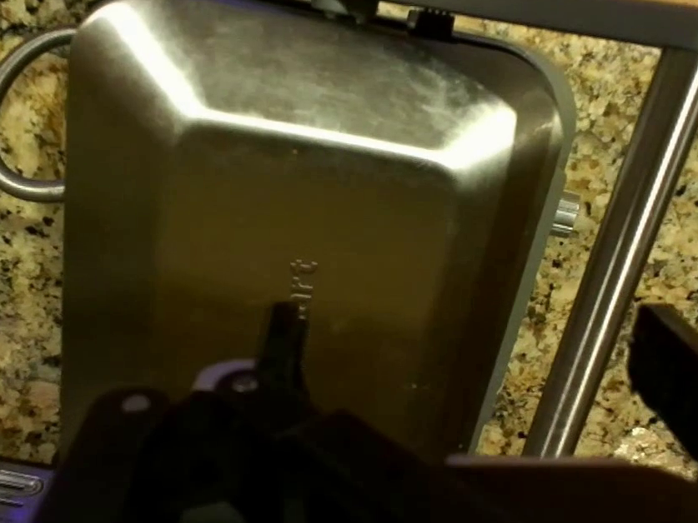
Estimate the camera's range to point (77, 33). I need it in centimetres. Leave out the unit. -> 25.7
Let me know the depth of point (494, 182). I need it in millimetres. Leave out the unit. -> 274
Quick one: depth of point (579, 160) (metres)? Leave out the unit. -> 0.414
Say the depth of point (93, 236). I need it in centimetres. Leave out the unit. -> 27.9
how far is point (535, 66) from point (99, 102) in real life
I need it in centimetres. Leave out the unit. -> 19.5
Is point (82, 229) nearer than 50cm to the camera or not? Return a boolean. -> True
